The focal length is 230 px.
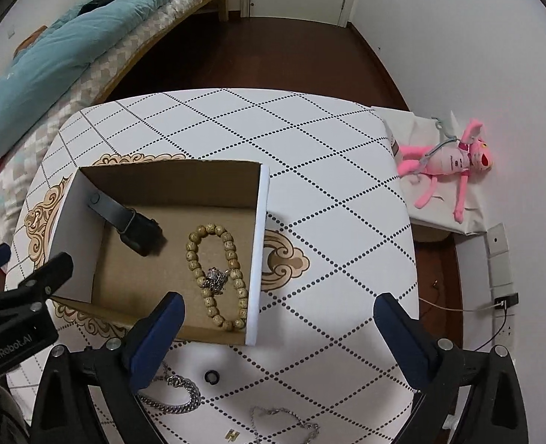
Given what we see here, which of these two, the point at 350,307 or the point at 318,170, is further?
the point at 318,170

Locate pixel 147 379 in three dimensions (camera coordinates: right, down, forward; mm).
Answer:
(-46, 56, 60)

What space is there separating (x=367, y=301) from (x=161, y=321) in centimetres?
18.0

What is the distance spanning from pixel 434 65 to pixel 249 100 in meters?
0.901

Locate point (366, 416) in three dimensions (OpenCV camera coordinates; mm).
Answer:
(88, 184, 148)

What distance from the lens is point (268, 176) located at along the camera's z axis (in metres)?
0.156

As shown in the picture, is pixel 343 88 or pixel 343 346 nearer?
pixel 343 346

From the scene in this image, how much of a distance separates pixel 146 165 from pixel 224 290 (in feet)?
0.402

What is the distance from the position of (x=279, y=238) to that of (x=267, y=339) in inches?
3.63

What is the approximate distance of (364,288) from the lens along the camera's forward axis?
198 mm

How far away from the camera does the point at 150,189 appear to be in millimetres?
189

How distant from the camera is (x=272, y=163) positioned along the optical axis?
0.806 feet

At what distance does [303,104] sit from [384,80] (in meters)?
1.185

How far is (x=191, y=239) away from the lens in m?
0.199

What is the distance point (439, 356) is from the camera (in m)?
0.053

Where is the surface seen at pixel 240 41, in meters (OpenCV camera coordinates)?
(-0.223, -1.210, 1.187)

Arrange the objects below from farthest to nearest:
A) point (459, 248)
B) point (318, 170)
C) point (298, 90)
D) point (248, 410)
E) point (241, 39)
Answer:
point (241, 39) → point (298, 90) → point (459, 248) → point (318, 170) → point (248, 410)

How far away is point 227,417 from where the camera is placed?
146mm

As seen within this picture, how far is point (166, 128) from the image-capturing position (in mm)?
261

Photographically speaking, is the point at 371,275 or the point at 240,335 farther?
the point at 371,275

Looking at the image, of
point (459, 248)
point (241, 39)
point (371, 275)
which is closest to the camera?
point (371, 275)

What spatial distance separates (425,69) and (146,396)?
1.252 meters

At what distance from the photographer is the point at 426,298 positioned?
2.029ft
